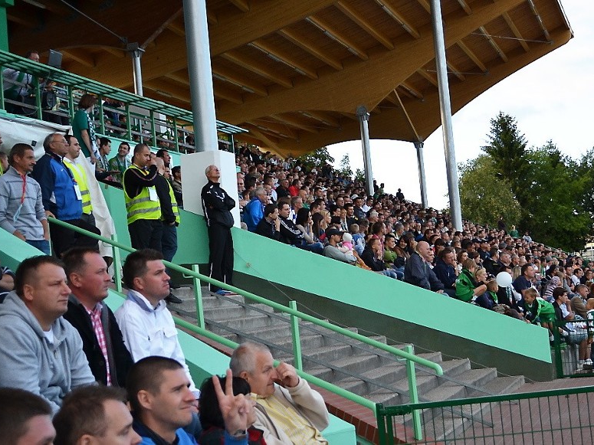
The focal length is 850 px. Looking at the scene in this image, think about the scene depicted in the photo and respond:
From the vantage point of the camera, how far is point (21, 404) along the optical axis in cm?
238

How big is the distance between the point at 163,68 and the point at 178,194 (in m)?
14.4

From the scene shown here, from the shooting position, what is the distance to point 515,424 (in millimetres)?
4726

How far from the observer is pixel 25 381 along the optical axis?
3.45m

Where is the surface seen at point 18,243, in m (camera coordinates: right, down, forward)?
(-2.15, 0.16, 6.59)

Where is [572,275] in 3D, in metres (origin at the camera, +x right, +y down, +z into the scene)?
(7.17, 1.38, 22.11)

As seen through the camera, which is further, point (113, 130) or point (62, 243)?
point (113, 130)

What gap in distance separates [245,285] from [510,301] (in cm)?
468

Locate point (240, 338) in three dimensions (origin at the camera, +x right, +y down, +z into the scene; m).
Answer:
(-0.56, 1.14, 8.35)

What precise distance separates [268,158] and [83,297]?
22216 millimetres

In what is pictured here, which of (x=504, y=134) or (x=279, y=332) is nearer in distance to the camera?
(x=279, y=332)

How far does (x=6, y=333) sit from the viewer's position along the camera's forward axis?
349 centimetres

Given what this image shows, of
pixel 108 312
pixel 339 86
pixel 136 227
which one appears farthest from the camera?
pixel 339 86

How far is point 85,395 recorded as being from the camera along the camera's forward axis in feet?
9.22

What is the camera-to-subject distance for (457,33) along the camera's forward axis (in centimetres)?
2590

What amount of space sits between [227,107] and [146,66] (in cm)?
803

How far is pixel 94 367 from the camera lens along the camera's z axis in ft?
13.6

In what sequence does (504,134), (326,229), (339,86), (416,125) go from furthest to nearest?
(504,134) → (416,125) → (339,86) → (326,229)

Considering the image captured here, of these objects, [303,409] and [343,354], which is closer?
[303,409]

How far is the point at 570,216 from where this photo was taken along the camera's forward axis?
60619 mm

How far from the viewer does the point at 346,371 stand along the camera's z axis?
26.9 feet

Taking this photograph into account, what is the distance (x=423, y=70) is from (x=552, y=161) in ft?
118

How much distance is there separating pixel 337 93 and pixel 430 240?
14048 millimetres
